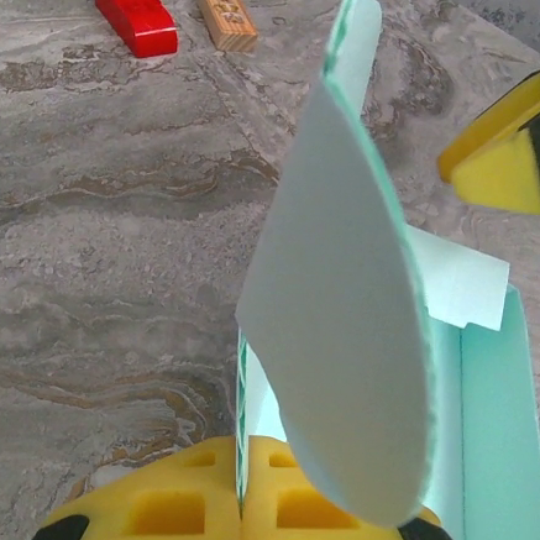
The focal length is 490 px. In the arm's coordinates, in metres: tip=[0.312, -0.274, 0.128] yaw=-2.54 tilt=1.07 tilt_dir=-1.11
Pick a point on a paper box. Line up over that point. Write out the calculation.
Paper box: at (383, 334)
Spot straight below the gripper: (239, 467)
Offset right in the picture ≈ 0.000 m
Offset up in the picture ≈ -0.002 m
Picture right, in the arm's axes = (cos(yaw), sin(yaw)) = (cos(-2.54), sin(-2.54)) = (-0.824, -0.566)
Picture up, in the arm's axes = (-sin(yaw), cos(yaw)) = (0.566, -0.824)
Move = offset right × picture right + offset up × picture up = 0.000 × (-0.824, -0.566) + (-0.002) × (0.566, -0.824) = (-0.001, 0.002) m
Goal = tip + move = (0.312, -0.274) + (-0.001, 0.002) = (0.311, -0.272) m
Distance to move = √((-0.001)² + 0.002²) = 0.002 m
Lined up already (within 0.02 m)? 0.002 < 0.02, so yes
